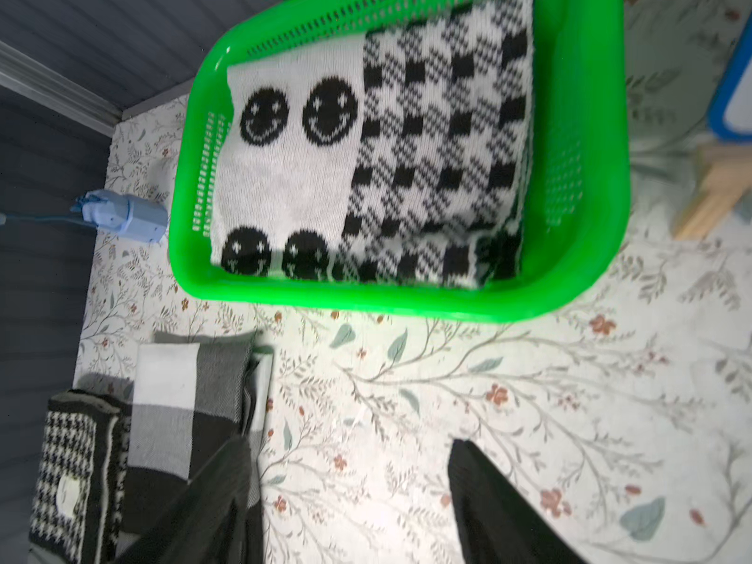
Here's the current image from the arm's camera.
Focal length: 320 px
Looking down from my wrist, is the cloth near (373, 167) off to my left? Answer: No
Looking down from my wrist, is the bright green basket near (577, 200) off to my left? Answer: No
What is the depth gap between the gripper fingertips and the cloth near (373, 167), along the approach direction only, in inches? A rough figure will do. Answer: 9 in
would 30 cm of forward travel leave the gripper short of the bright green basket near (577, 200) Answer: No
